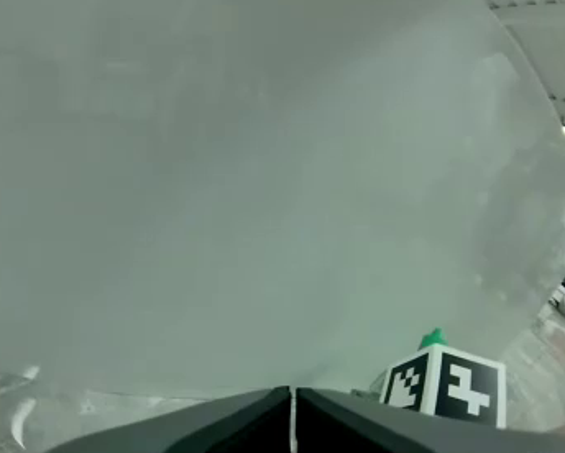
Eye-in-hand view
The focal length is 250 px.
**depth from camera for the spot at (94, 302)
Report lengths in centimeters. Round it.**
~70 centimeters

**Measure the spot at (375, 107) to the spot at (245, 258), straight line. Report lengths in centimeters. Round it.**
~73 centimeters

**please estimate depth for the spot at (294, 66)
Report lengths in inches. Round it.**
~30 inches

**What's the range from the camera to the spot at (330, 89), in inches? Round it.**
~32 inches

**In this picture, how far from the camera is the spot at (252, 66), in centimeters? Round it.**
~71 centimeters

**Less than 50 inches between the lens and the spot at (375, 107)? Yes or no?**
Yes

